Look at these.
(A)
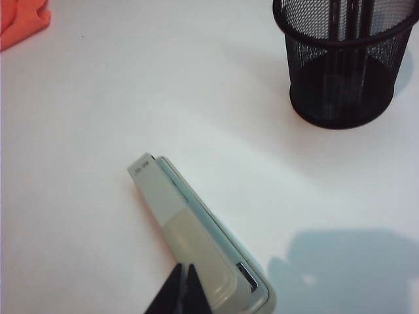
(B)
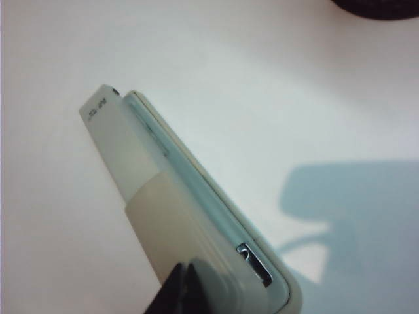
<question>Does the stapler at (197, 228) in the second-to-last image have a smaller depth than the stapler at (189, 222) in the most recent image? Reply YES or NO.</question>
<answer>NO</answer>
